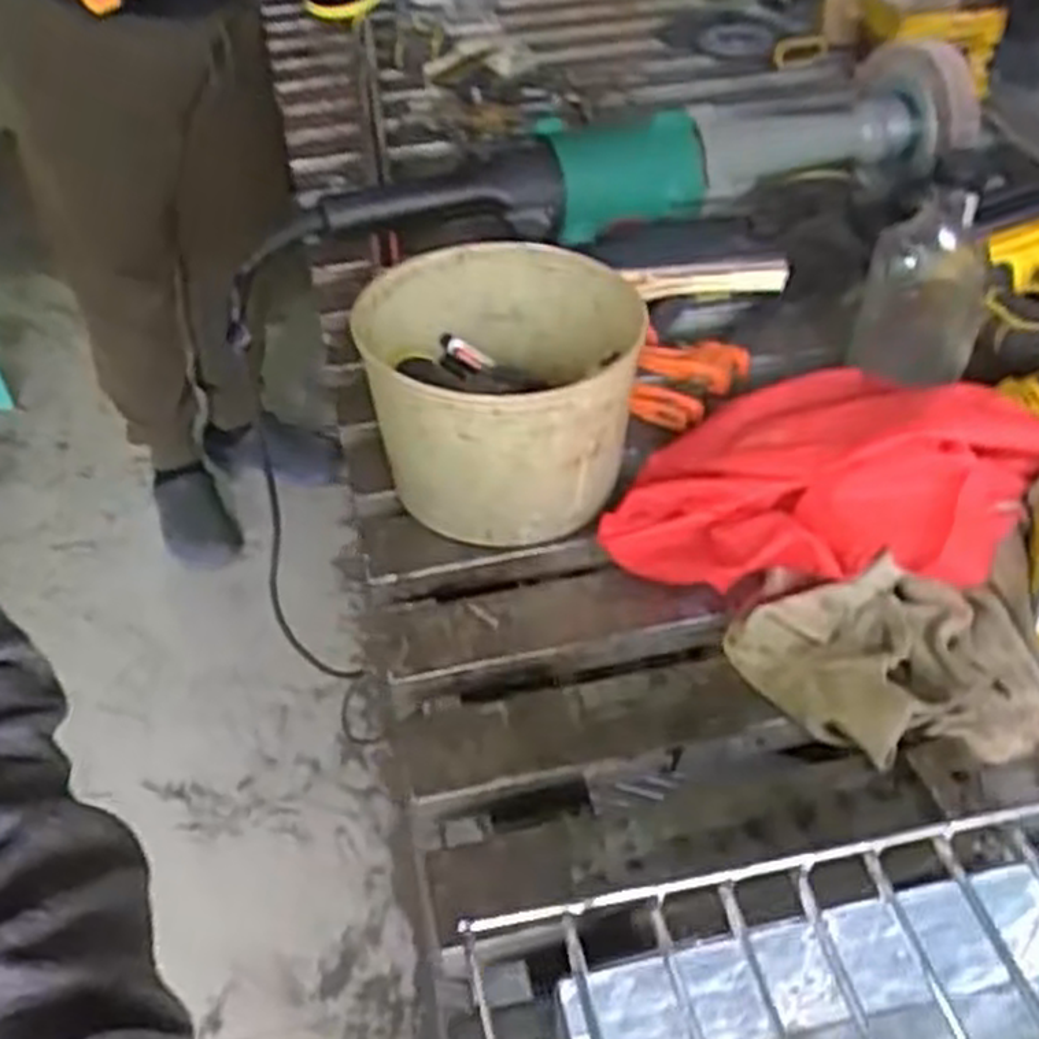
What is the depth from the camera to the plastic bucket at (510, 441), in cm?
63.2
